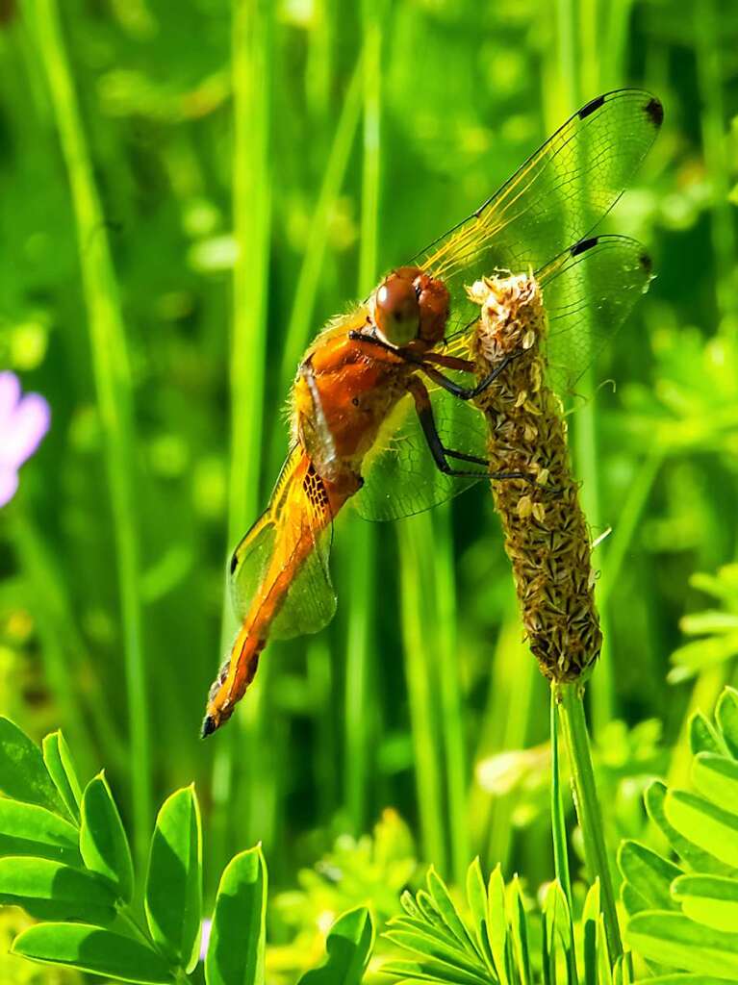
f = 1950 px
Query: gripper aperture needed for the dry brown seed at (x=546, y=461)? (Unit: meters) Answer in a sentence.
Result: The real width of the dry brown seed at (x=546, y=461) is roughly 0.006 meters.
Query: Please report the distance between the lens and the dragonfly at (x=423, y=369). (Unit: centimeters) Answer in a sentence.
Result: Along the camera's viewing axis, the dragonfly at (x=423, y=369) is 17.7 centimeters out.
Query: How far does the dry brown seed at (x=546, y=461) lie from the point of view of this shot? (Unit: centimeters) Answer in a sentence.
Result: The camera is separated from the dry brown seed at (x=546, y=461) by 13.9 centimeters.
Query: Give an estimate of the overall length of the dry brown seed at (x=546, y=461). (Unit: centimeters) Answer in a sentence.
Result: At full length, the dry brown seed at (x=546, y=461) measures close to 2.9 centimeters.
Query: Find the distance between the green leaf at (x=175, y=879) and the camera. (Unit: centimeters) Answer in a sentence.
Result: The green leaf at (x=175, y=879) sits 13.8 centimeters from the camera.
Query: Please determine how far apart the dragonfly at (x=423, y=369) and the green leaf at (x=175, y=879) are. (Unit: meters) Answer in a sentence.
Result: The segment joining the dragonfly at (x=423, y=369) and the green leaf at (x=175, y=879) has a length of 0.058 meters.
